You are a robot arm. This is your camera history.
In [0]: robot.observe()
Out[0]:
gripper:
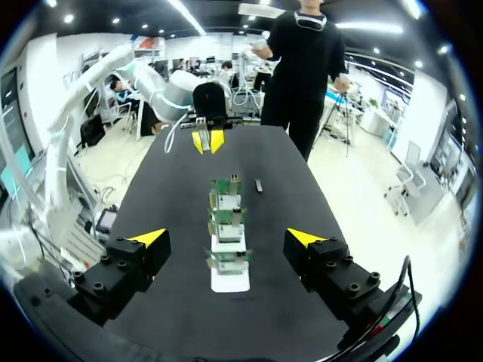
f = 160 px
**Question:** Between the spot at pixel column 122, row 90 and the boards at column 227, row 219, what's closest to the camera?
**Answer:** That would be the boards at column 227, row 219.

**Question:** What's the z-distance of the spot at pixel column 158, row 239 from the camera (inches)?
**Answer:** Depth: 3.8 inches.

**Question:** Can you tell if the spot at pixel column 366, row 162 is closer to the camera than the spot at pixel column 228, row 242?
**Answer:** nope

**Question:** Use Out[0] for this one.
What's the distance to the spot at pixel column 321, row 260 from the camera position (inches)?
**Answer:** Approximately 2.7 inches.

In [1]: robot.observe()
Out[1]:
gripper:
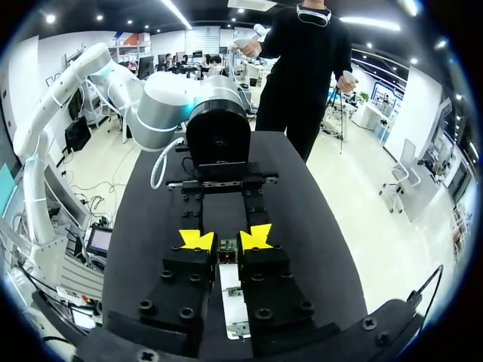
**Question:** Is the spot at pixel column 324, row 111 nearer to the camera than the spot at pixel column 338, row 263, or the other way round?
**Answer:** The spot at pixel column 338, row 263 is closer to the camera.

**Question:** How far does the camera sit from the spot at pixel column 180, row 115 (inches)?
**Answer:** That's 11.1 inches.

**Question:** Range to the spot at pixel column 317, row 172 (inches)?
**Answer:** Around 69.7 inches.

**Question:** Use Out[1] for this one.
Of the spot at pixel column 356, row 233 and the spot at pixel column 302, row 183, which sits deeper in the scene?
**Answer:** The spot at pixel column 356, row 233 is the more distant one.

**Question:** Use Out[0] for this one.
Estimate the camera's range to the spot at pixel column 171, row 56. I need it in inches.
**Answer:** Looks like 159.5 inches.

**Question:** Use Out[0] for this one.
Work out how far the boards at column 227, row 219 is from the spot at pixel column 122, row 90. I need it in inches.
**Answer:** That's roughly 121.1 inches.

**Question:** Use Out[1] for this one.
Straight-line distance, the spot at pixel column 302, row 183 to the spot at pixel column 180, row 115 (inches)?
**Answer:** I'd say 17.3 inches.

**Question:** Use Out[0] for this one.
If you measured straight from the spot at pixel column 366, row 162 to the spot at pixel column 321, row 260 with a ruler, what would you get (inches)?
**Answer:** Best guess: 121.5 inches.

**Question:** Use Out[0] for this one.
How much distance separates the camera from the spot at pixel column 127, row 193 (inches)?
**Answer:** Looks like 18.2 inches.

